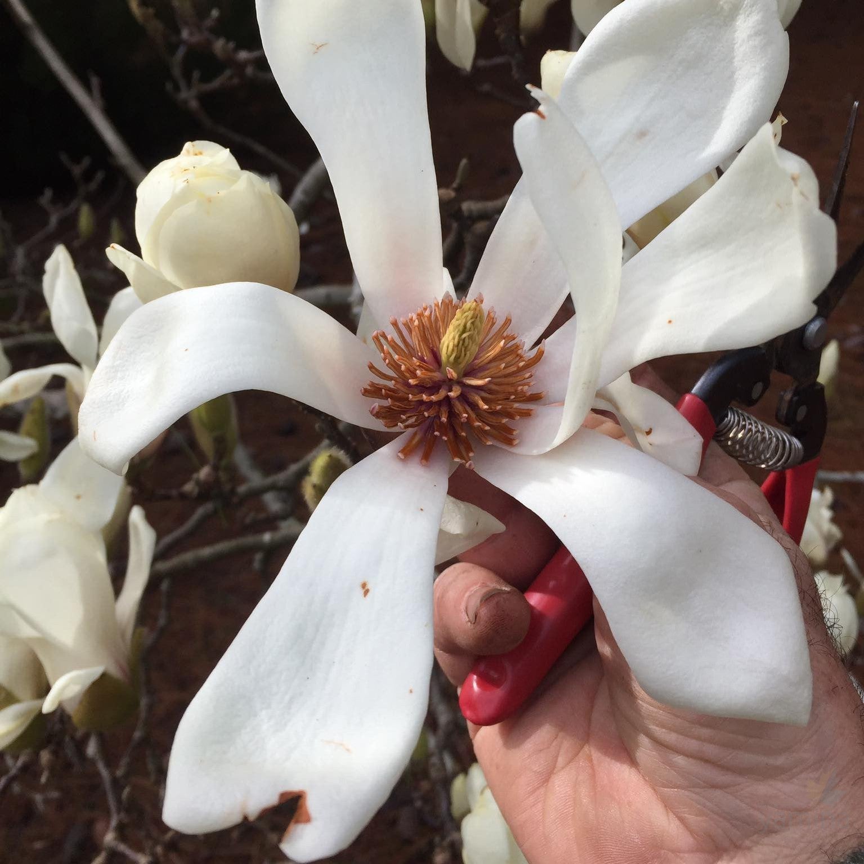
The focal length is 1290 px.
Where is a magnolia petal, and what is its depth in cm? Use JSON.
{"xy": [573, 241], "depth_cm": 30.9}
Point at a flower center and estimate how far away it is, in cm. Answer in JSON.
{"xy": [452, 379], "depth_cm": 37.4}
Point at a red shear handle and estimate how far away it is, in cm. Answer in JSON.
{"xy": [537, 648], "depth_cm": 41.1}
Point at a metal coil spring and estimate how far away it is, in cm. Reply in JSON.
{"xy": [757, 442], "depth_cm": 42.1}
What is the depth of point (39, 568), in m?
0.426
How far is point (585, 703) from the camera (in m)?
0.443
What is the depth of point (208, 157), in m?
0.374
